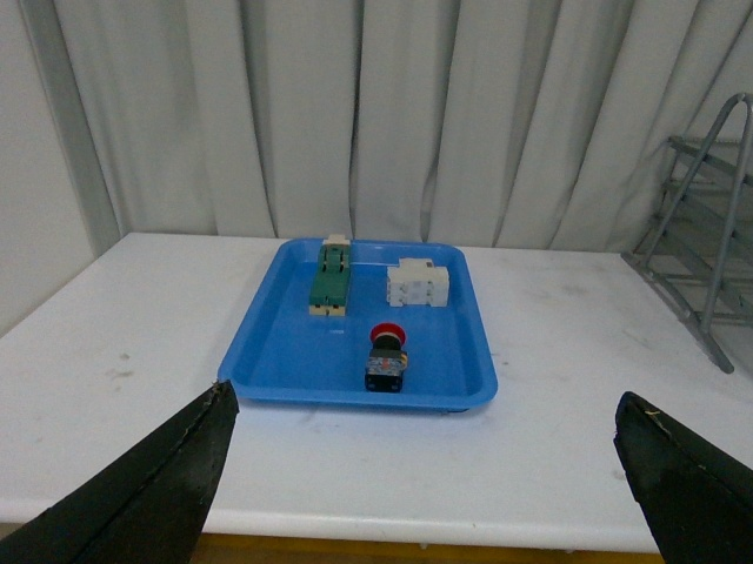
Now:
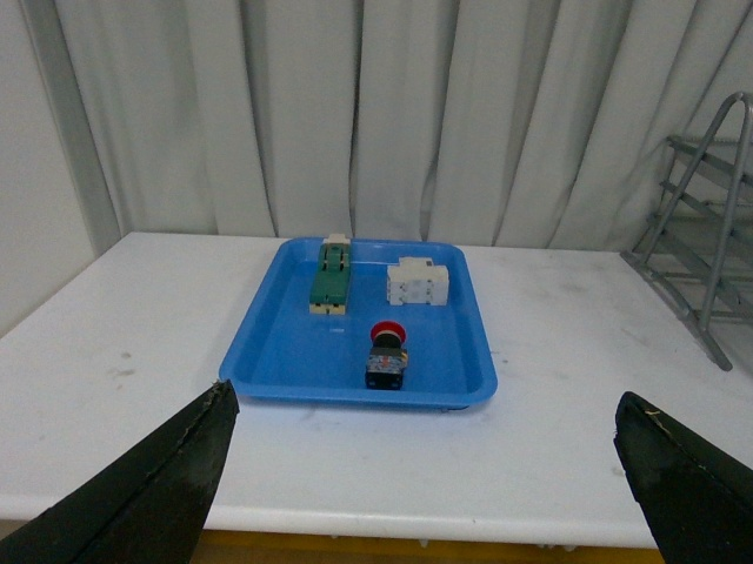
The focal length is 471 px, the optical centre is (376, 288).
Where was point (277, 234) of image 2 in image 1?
[276, 235]
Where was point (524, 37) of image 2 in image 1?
[525, 37]
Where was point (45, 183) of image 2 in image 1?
[44, 184]
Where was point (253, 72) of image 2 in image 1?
[253, 72]
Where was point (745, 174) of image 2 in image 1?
[747, 175]
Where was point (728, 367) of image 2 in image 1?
[730, 369]
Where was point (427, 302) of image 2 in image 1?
[427, 303]
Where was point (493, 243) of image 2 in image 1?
[494, 244]
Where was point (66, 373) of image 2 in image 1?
[64, 374]
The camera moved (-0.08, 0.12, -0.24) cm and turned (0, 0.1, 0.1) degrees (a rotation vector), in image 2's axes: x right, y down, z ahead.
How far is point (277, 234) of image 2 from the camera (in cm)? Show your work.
Same point in image 1: (276, 235)
Lens distortion: small
Without the rotation = (276, 235) rotated by (0, -0.1, -0.1) degrees = (275, 235)
Disparity in x = 275 - 277 = -2 px, too small to triangulate
Depth ≈ 74.7 cm
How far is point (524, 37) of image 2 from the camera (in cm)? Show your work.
Same point in image 1: (525, 37)
Lens distortion: small
Without the rotation = (525, 37) rotated by (0, -0.1, -0.1) degrees = (524, 37)
Disparity in x = 524 - 524 = 0 px, too small to triangulate
Depth ≈ 57.5 cm
